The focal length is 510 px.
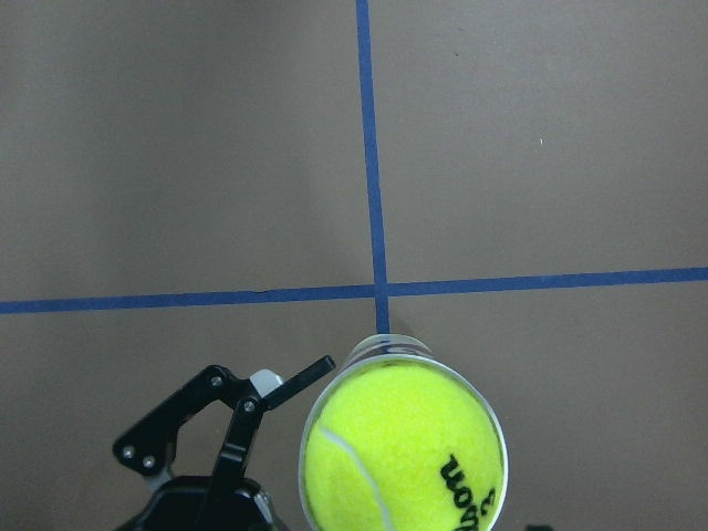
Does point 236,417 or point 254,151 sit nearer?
point 236,417

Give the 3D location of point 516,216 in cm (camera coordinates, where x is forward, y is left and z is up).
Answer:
(39.9, -12.6, 3.7)

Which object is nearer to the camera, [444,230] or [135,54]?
[444,230]

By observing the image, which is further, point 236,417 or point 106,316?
point 106,316

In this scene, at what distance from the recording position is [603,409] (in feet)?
1.258

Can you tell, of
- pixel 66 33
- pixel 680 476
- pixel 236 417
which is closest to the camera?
pixel 236 417

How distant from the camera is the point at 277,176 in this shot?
1.355 feet

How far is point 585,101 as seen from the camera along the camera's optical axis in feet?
1.324

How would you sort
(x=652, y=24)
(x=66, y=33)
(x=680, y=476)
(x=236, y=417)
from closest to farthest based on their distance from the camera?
(x=236, y=417) < (x=680, y=476) < (x=652, y=24) < (x=66, y=33)

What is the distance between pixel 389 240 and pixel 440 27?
18.0cm

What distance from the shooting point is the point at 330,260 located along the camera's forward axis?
0.405 metres

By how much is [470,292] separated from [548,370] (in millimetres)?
82

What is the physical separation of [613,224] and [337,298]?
0.725 ft

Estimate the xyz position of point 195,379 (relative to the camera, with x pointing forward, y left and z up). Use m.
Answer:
(0.248, 0.077, -0.057)

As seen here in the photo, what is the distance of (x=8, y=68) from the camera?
43.5 cm

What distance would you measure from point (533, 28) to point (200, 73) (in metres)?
0.274

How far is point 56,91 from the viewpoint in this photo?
16.94 inches

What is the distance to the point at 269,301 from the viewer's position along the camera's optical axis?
40.5 cm

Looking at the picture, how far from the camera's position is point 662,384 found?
0.382 metres

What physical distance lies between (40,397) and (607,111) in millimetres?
507

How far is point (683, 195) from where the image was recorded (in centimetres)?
39.3

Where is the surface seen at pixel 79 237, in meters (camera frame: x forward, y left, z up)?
(0.419, 0.226, 0.022)

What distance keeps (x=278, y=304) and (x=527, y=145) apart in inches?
9.20
